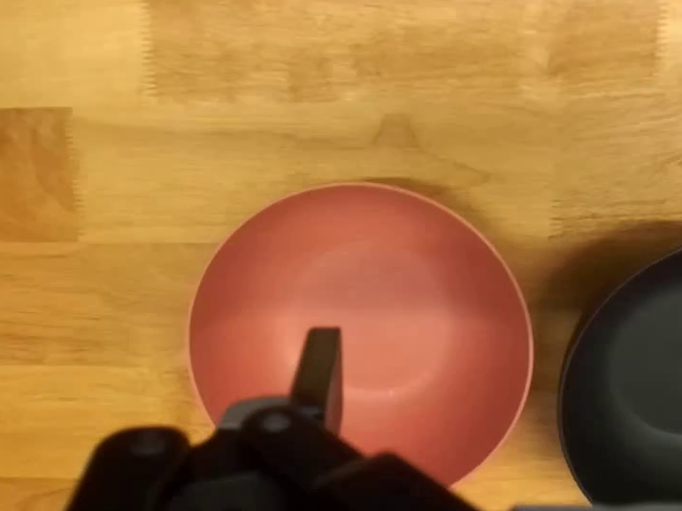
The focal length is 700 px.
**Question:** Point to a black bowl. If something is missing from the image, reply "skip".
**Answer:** <672, 350>

